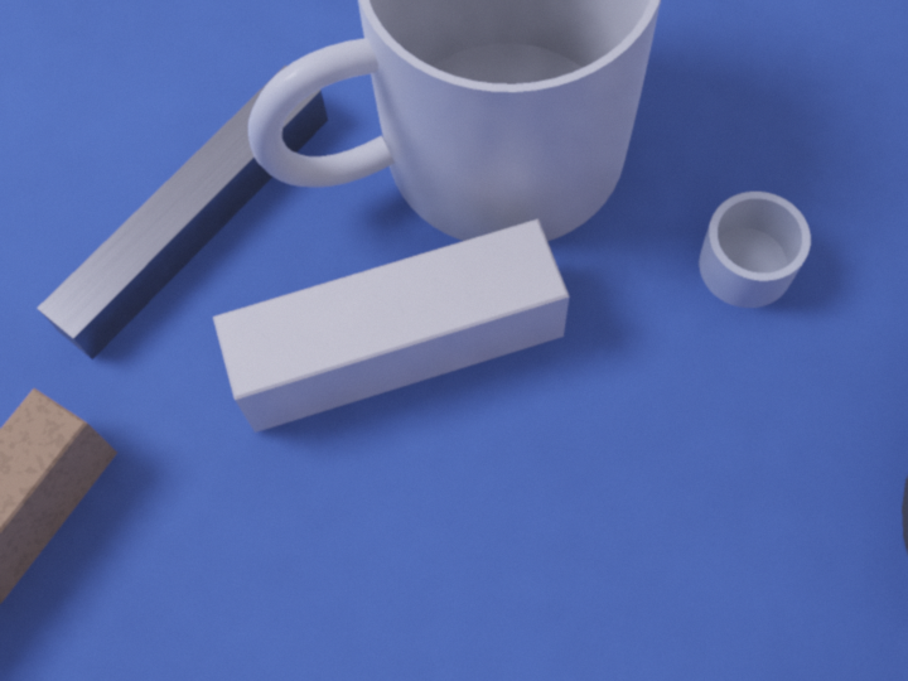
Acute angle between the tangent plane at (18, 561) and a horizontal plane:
90 degrees
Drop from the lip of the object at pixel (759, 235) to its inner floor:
19 mm
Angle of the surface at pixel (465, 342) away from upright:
0 degrees
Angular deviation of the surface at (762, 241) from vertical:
89 degrees
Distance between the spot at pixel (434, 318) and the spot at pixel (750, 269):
112 mm
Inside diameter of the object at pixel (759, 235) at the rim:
27 mm
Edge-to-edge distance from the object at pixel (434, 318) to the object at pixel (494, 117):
7 mm
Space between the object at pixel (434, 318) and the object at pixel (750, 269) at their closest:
51 mm
